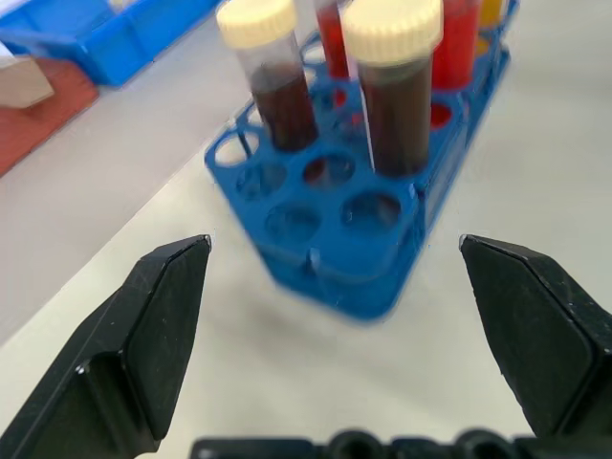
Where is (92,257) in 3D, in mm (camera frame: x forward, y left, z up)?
(258, 144, -19)

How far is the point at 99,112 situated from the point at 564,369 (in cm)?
45.0

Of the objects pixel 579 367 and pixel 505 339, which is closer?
pixel 579 367

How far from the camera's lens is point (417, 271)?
0.632 ft

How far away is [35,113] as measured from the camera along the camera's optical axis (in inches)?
14.20

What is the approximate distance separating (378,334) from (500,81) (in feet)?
0.71

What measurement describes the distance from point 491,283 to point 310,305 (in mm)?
117

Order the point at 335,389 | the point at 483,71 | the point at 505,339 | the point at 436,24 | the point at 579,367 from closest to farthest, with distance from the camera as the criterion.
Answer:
the point at 579,367, the point at 505,339, the point at 436,24, the point at 335,389, the point at 483,71

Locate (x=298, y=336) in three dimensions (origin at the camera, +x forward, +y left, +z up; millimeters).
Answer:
(186, 2, -52)

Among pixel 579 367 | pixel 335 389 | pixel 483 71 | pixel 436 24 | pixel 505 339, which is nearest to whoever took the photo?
pixel 579 367

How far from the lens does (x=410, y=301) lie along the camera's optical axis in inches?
7.19

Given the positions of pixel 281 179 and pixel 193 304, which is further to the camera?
pixel 281 179

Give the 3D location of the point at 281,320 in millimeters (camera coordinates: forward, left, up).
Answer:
(193, 11, -46)

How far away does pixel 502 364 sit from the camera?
85mm

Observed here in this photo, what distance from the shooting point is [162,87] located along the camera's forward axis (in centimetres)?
40.1

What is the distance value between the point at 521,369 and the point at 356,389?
0.318ft

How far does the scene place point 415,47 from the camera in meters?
0.12

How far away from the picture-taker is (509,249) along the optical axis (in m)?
0.08

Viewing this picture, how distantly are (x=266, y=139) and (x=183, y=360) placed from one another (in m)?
0.15

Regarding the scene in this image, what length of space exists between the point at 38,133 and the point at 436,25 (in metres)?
0.38

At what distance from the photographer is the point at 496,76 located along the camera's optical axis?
0.27 meters

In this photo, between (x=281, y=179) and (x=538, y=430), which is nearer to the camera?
(x=538, y=430)

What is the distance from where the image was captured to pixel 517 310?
0.08 metres
